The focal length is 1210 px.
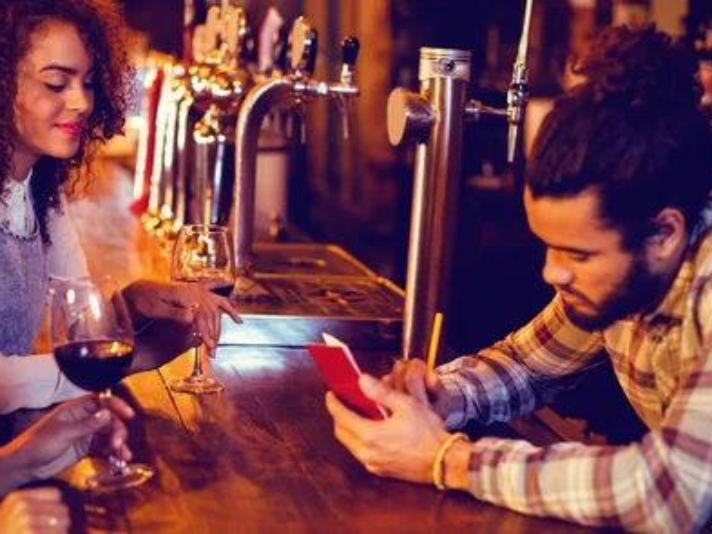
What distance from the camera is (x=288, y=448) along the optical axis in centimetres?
174

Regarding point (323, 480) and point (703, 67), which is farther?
point (703, 67)

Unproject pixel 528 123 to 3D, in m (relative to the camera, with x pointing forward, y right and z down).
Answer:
(6.31, 0.89, -0.74)

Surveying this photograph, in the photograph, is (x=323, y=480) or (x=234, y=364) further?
(x=234, y=364)

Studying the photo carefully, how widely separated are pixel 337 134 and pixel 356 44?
738cm

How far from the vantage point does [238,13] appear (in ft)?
11.1

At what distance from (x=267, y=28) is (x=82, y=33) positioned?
1.63 m

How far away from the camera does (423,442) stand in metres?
1.59

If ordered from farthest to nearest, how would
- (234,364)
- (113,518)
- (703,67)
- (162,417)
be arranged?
(703,67), (234,364), (162,417), (113,518)

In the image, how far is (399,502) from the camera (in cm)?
153

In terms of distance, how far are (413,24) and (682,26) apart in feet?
7.92

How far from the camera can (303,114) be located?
2783 millimetres

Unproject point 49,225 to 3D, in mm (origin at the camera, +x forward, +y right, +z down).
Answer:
(2523, -645, -88)

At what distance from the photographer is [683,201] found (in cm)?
162

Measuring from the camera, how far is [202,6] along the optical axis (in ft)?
14.1

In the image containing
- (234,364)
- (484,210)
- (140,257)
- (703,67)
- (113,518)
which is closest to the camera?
(113,518)

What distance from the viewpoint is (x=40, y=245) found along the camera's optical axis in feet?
8.10

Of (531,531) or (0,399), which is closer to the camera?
(531,531)

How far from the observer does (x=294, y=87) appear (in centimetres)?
263

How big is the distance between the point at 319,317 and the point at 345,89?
47cm

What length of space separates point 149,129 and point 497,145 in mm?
2928

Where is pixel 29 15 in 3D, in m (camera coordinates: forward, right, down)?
(2.39, -0.65, -0.50)

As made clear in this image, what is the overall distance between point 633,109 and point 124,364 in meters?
0.74
